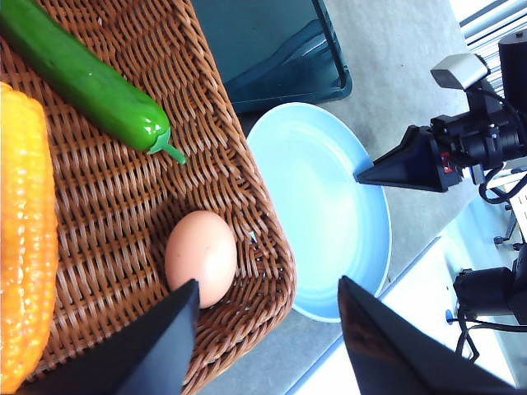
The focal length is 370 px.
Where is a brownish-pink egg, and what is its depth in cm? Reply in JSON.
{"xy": [199, 256], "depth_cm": 21.8}
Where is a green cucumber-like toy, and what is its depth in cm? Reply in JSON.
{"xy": [91, 78], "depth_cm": 21.3}
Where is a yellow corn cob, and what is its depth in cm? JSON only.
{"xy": [25, 231], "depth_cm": 15.8}
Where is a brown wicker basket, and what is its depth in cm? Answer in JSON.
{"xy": [248, 189], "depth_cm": 24.6}
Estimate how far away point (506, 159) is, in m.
0.335
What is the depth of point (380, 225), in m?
0.414
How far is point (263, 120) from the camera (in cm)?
31.6
